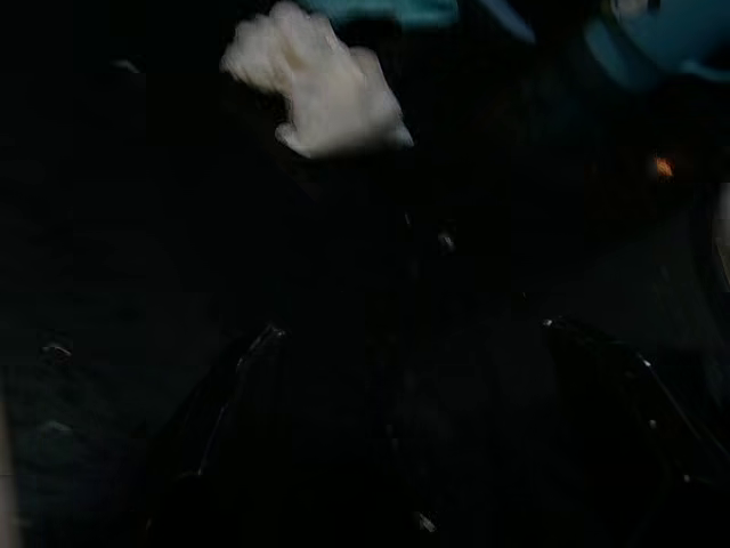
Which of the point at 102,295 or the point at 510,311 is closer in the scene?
the point at 102,295

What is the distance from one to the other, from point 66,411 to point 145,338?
0.083 ft

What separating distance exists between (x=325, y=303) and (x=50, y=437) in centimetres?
8.4

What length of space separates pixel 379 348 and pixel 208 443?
9.5 cm

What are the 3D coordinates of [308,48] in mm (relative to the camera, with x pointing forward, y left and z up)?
(199, 27, 97)

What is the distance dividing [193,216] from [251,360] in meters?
0.08

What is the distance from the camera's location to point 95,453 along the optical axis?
116 mm

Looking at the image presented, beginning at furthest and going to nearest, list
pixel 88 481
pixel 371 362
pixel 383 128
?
1. pixel 383 128
2. pixel 371 362
3. pixel 88 481

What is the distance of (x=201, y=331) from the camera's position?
137 millimetres

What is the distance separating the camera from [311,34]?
199 mm

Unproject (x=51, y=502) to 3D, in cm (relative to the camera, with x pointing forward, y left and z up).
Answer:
(11.0, 7.6, -5.5)

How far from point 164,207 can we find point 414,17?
19.6cm

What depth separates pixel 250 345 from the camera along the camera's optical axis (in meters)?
0.09

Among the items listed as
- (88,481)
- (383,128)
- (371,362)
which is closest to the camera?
(88,481)

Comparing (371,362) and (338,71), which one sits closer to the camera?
(371,362)

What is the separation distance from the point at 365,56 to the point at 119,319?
0.500 feet

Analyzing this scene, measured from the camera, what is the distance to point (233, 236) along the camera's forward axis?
0.16m

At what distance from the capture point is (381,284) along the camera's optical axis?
177 millimetres

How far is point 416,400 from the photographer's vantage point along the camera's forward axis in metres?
0.16

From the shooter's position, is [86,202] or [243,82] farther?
[243,82]

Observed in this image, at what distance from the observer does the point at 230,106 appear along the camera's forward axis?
183 millimetres

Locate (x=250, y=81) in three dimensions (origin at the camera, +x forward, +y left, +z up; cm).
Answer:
(19.4, 5.1, 8.0)

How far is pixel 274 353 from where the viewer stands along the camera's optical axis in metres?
0.10
